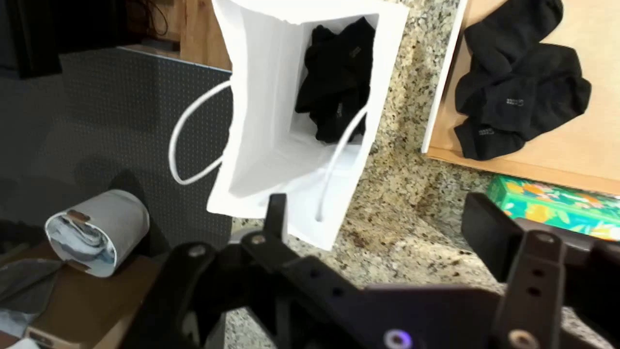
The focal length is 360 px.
| width (the smaller-looking sock located at x=487, y=143) | 5.5cm |
| range to the bag | 53.2cm |
| straight-line distance the smaller-looking sock located at x=487, y=143 to the bag located at x=274, y=160 | 35.2cm |
| the tissue box located at x=580, y=211 distance from viewpoint | 53.2cm |
